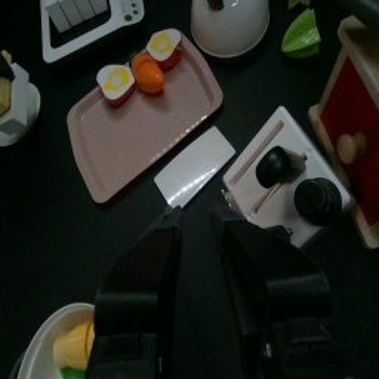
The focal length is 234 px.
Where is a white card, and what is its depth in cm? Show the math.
Pixel: (196, 166)
Opposite edges: (179, 152), (208, 181)
Apparent size = √((208 - 179)² + (181 - 152)²) = 41 px
True size ≈ 5.5 cm
Depth = focal length × true size / apparent size = 234 × 5.5 / 41 = 31.4 cm
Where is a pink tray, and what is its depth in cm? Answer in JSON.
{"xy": [141, 133], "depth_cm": 35.9}
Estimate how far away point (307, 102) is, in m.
0.334
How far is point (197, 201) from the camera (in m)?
0.313
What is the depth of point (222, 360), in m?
0.251
